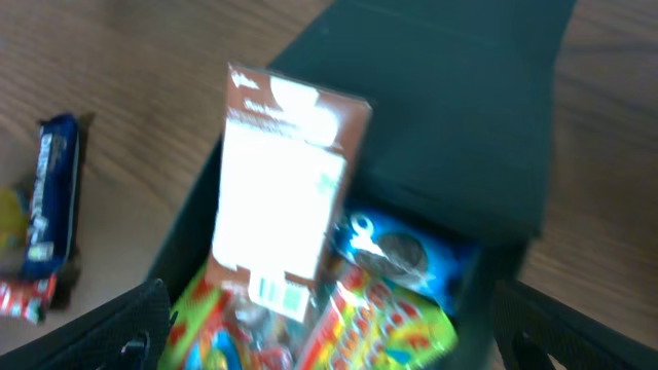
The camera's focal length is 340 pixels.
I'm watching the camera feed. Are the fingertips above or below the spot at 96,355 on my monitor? above
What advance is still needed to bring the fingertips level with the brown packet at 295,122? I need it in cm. 9.2 cm
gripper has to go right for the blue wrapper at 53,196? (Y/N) N
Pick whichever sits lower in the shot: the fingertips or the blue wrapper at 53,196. the fingertips
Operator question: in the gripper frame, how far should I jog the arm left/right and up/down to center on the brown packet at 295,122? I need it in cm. 1.6 cm to the left, then 2.9 cm up
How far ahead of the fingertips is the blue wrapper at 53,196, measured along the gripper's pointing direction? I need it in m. 0.184 m
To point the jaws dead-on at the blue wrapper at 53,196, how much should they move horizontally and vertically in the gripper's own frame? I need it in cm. 23.9 cm to the left, then 6.0 cm down
